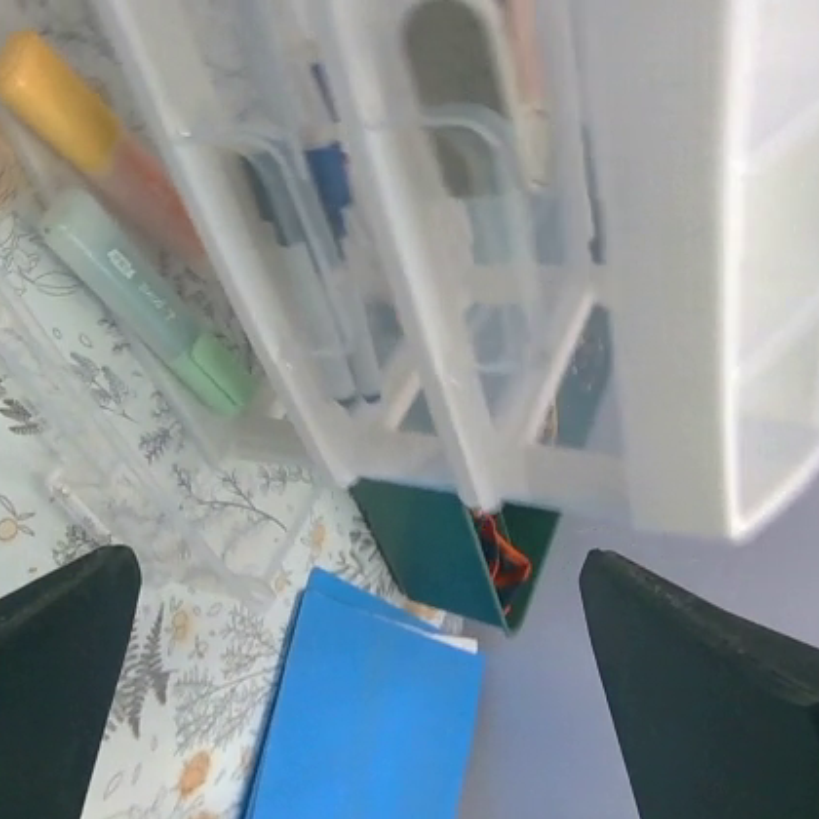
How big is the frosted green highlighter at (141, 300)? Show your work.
Physical span ≈ 11.4 cm
Edge pixels: (53, 201), (239, 411)
Apparent span = √((239 - 53)² + (411 - 201)²) = 281 px
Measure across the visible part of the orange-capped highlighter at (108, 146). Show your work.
Physical span ≈ 2.1 cm
Edge pixels: (83, 172), (125, 129)
Apparent span = √((125 - 83)² + (172 - 129)²) = 60 px
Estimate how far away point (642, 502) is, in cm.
25.3
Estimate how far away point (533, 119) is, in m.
0.19
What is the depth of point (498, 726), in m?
0.70
